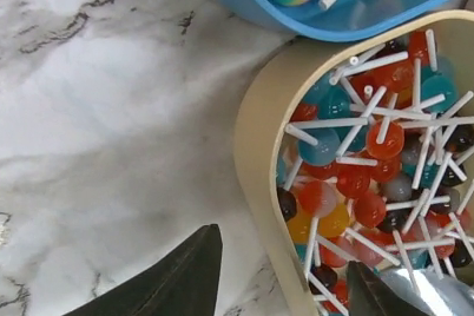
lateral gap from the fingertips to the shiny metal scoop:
0.070m to the right
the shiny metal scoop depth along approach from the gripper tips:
0.019m
